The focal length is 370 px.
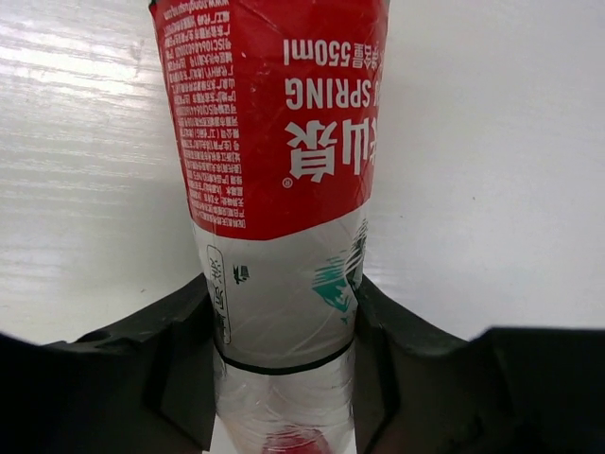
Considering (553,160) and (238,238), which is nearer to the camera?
(238,238)

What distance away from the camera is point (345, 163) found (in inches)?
3.44

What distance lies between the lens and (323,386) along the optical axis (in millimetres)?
111

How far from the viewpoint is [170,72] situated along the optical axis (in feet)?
0.278

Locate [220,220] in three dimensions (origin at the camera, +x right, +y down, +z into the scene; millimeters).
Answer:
(-20, -2, 90)

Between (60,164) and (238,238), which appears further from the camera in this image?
(60,164)

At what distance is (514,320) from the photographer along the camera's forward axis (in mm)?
213

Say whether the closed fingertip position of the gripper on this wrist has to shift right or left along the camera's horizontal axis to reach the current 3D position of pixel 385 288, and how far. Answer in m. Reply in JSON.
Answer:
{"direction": "right", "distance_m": 0.047}

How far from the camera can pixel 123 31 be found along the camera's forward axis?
0.124m

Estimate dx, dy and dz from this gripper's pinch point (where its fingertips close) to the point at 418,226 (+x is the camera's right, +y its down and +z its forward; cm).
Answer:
(6.1, -1.9, 2.7)

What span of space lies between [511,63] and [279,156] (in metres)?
0.140

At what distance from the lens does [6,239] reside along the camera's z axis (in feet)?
0.441

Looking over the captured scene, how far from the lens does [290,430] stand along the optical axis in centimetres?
11.5

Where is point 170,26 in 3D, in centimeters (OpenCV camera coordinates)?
(-2.8, -4.3, 7.8)

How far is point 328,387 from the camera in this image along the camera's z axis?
11.2cm

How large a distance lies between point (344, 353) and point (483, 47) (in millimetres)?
140

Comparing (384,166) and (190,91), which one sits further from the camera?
(384,166)

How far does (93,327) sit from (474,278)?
183 mm

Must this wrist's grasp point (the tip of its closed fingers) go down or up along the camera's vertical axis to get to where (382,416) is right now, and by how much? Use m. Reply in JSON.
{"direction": "down", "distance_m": 0.021}

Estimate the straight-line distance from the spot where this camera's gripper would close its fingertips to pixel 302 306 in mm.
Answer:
52

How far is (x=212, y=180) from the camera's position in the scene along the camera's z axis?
0.285 feet

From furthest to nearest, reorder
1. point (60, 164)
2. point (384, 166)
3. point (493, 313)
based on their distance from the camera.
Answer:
point (493, 313) → point (384, 166) → point (60, 164)

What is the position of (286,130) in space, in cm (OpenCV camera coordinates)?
(-0.3, -2.1, 7.9)

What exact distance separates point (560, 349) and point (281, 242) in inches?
2.51

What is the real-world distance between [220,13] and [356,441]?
0.114 metres

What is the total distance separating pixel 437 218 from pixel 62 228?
0.524 feet

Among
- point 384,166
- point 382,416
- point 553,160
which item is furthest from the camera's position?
point 553,160
